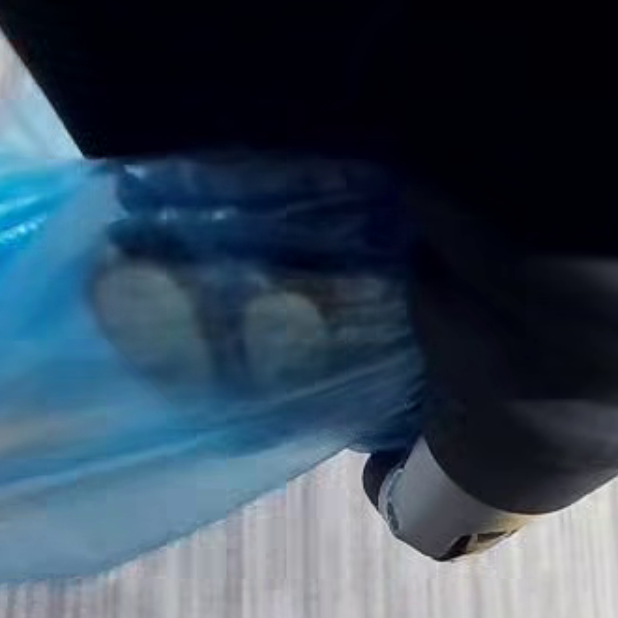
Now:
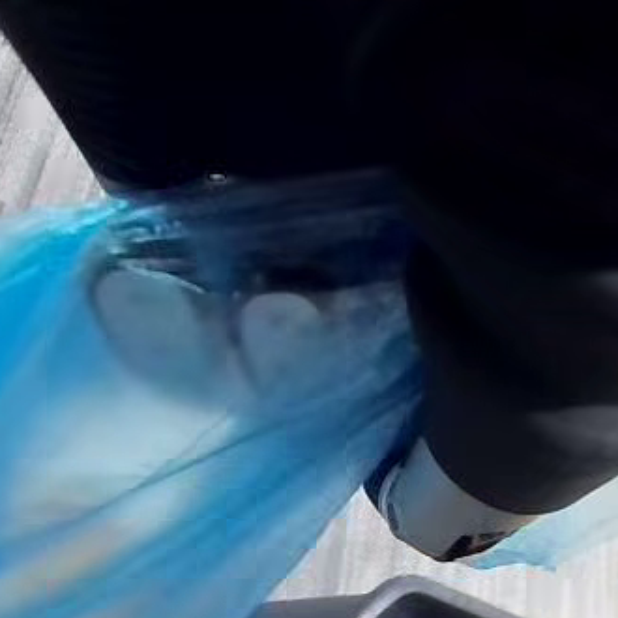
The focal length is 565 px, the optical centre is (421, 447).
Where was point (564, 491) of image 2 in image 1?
on the gripper
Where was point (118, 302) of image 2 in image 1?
moved
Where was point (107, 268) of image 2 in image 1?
moved
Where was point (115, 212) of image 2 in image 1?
moved
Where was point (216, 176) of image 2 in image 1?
moved
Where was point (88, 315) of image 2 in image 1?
moved
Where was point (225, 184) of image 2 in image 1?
moved
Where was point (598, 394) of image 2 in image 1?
on the gripper
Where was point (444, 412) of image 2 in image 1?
on the gripper
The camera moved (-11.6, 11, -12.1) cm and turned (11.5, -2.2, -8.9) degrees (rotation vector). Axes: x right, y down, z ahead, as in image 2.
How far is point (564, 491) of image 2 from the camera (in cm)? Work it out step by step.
In image 1: it moves with the camera, so can't triangulate
Depth by eye ~ 9.7 cm
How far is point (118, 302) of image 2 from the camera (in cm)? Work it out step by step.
In image 1: it moved, so can't triangulate
Depth by eye ~ 9.9 cm
